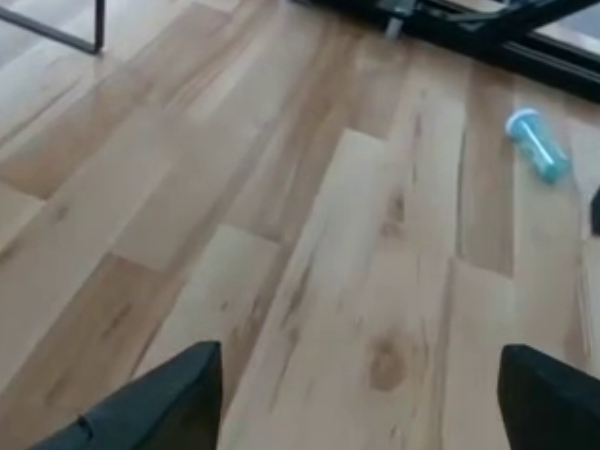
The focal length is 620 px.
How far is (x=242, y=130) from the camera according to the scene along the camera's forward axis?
1.405 feet

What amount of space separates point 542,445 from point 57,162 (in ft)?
1.084

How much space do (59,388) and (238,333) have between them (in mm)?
84

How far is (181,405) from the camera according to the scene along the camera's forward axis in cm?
7.8

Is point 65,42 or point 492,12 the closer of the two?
point 65,42

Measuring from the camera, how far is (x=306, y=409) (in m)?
0.276

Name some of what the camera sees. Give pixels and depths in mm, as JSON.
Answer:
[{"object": "pale green bottle", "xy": [536, 141], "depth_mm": 484}]

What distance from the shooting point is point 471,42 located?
60.6 centimetres

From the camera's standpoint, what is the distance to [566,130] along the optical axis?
1.806ft

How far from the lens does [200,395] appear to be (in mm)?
86

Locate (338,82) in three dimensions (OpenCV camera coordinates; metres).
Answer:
(0.032, -0.115, 0.510)

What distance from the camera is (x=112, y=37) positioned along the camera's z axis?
47.8 cm

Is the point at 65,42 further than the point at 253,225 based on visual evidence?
Yes

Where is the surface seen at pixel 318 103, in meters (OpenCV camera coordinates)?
(0.014, -0.092, 0.479)

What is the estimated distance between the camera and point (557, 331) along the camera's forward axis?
0.352 meters

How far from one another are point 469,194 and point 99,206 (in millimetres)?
249

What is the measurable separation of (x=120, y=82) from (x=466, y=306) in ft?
0.906

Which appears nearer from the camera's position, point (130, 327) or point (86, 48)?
point (130, 327)
